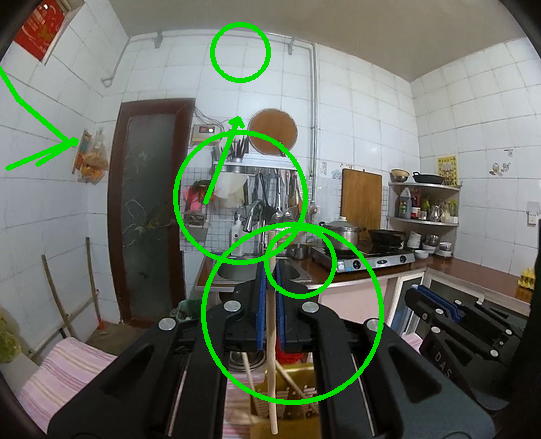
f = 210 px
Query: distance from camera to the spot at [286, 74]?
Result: 1.45 metres.
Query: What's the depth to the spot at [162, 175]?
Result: 1.34 metres.
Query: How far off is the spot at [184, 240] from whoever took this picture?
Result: 1.40 metres.
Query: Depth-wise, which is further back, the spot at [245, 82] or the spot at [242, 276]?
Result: The spot at [245, 82].
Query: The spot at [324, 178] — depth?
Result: 1.57 metres.
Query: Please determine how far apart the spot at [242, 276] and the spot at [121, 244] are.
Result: 1.04 metres.
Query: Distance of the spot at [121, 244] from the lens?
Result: 1.31 metres.
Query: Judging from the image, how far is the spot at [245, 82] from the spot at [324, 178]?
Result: 0.99 metres.
